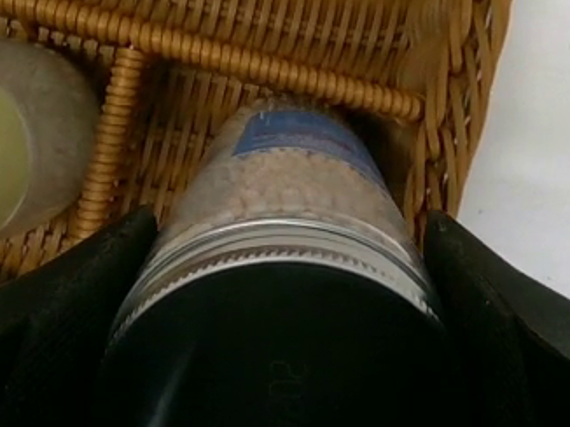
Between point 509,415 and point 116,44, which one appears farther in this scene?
point 116,44

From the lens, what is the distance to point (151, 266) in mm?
112

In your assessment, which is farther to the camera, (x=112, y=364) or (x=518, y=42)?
(x=518, y=42)

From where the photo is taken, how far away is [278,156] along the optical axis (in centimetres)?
15.4

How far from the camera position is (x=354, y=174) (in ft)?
0.506

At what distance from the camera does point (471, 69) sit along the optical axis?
7.87 inches

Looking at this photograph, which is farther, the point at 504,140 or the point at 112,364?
the point at 504,140

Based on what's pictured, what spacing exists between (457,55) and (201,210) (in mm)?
110

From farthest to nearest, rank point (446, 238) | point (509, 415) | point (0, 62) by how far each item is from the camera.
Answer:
1. point (0, 62)
2. point (446, 238)
3. point (509, 415)

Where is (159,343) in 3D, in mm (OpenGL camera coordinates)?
(-17, -18, -99)

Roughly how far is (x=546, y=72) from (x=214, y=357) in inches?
8.50

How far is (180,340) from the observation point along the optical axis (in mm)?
99

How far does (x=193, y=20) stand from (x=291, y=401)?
17.2 centimetres

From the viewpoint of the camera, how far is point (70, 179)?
0.669 feet

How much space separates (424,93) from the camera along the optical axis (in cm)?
20.7

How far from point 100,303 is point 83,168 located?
104 millimetres

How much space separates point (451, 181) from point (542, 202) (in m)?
0.089

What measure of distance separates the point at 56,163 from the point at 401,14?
134mm

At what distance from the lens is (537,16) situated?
10.27 inches

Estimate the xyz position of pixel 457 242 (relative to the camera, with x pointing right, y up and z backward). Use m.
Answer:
(0.031, -0.005, -0.122)

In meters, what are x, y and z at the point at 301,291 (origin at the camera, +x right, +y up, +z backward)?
(0.002, -0.011, -0.099)

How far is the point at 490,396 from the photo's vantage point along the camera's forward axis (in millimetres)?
96

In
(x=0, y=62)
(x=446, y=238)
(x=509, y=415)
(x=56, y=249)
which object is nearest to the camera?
(x=509, y=415)
